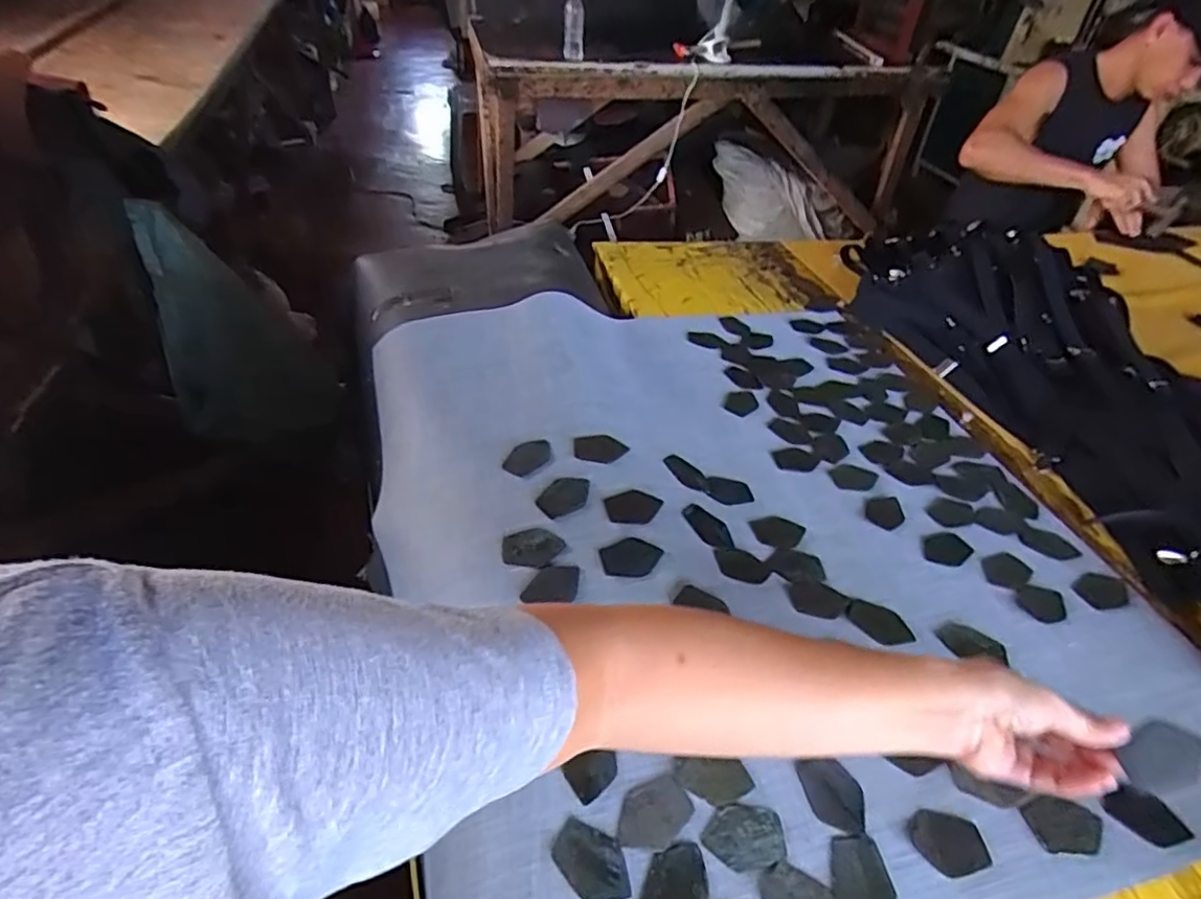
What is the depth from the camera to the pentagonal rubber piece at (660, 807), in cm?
43.4
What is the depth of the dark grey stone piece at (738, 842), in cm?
42.6
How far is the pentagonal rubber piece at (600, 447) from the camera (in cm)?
64.0
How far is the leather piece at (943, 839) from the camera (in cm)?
43.0
